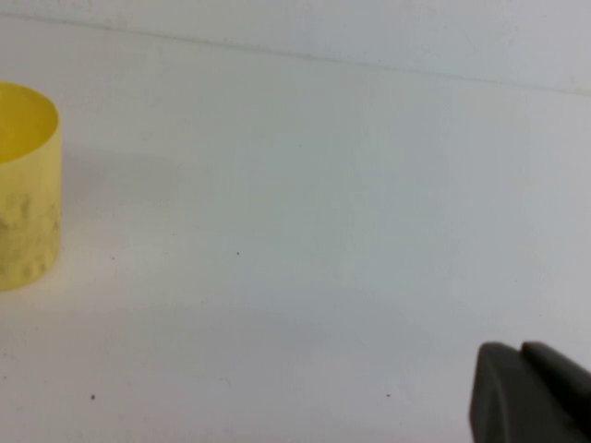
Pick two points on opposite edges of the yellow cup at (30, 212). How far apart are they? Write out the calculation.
Physical span ≈ 9.6 cm
Edges: (30, 89), (30, 281)
Span in the image = 281 − 89 = 192 px
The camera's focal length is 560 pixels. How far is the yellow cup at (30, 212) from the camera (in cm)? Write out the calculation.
Distance = focal length × physical span ÷ span in the image = 560 × 9.6 ÷ 192 = 28.0 cm
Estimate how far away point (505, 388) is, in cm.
9.7
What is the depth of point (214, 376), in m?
0.268
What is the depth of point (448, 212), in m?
0.393
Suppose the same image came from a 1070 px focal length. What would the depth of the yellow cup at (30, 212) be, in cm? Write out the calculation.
Distance = focal length × physical span ÷ span in the image = 1070 × 9.6 ÷ 192 = 53.5 cm
